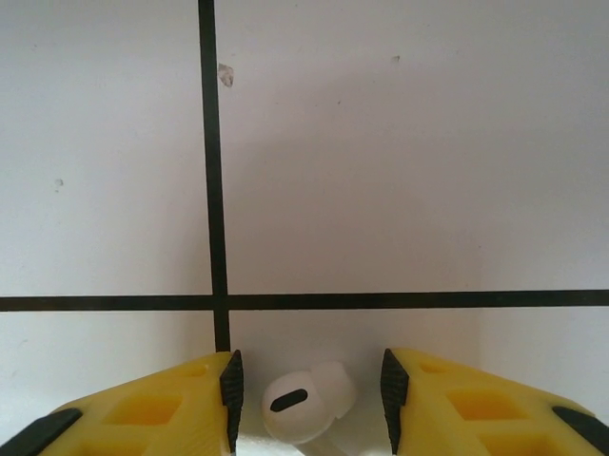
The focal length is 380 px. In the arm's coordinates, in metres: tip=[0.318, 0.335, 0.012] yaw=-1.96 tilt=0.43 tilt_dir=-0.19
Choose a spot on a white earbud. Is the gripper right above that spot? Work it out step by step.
White earbud: at (306, 404)
Spot straight below the gripper: (312, 370)
Gap right in the image ~ 0.000 m
Gap up in the image ~ -0.004 m
Image right, in the arm's axes = (cos(yaw), sin(yaw)) = (cos(-1.96), sin(-1.96)) = (-0.379, -0.925)
Image up, in the arm's axes = (-sin(yaw), cos(yaw)) = (0.925, -0.379)
Move = gap right * image right + gap up * image up = 0.000 * (-0.379, -0.925) + (-0.004) * (0.925, -0.379) = (-0.004, 0.002) m
Goal = tip + move = (0.318, 0.335) + (-0.004, 0.002) = (0.314, 0.337) m
Length of the move = sqrt((-0.004)**2 + 0.002**2) = 0.004 m
Lined up (within 0.02 m)? 0.004 < 0.02, so yes
